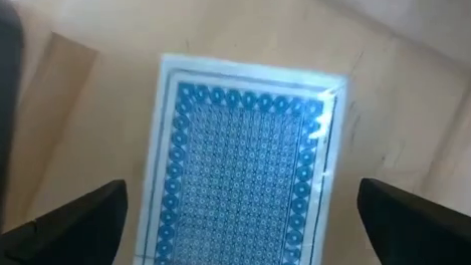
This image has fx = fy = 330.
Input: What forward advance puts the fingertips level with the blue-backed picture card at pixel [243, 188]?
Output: approx. 0.5 cm
